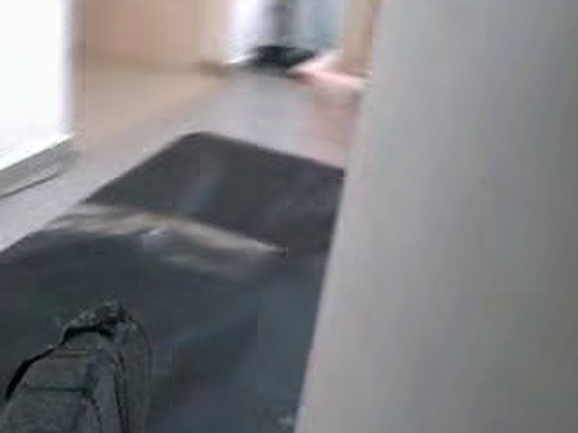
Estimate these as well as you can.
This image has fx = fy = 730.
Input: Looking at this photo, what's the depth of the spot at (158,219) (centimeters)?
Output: The spot at (158,219) sits about 54.6 cm away.
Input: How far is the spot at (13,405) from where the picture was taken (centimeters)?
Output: The camera is 7.6 cm from the spot at (13,405).
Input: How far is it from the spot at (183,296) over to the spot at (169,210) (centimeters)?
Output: 12.2 cm or so.
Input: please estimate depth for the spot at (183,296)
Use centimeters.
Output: Approximately 45.9 cm.
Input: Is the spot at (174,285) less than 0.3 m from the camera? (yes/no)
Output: no
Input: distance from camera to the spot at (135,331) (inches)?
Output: Looks like 3.8 in.
